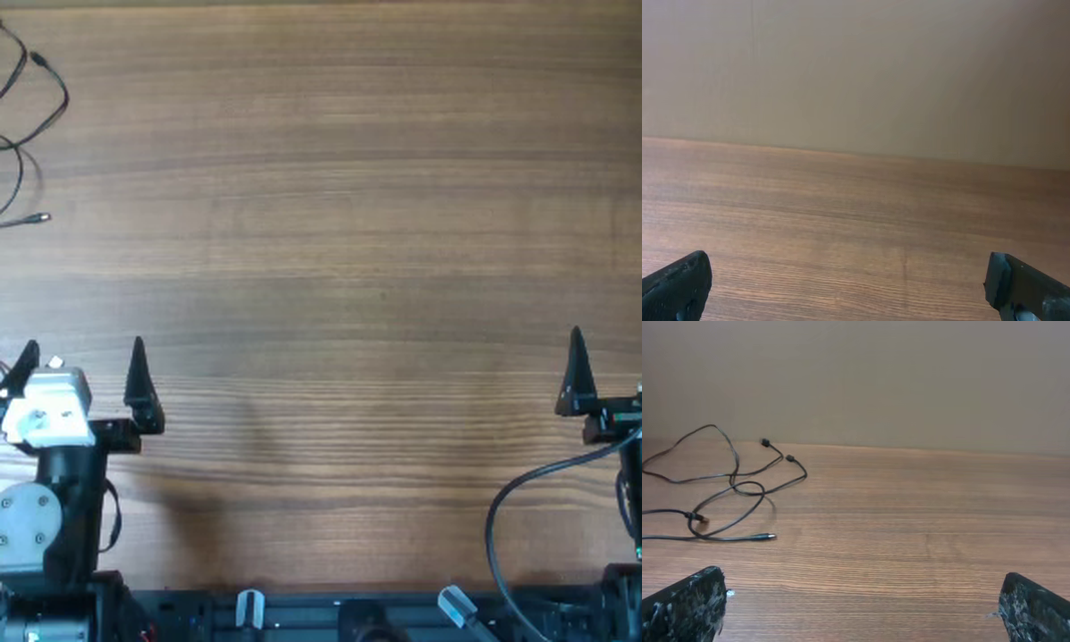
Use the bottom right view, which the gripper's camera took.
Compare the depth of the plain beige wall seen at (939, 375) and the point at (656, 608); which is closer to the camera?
point at (656, 608)

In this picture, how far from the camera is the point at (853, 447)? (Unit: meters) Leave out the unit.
0.618

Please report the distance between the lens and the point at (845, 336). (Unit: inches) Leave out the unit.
20.7

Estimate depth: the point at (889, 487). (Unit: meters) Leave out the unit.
0.483

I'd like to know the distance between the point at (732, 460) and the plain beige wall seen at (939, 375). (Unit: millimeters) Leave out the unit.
426

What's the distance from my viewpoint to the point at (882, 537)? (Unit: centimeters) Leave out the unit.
37.3

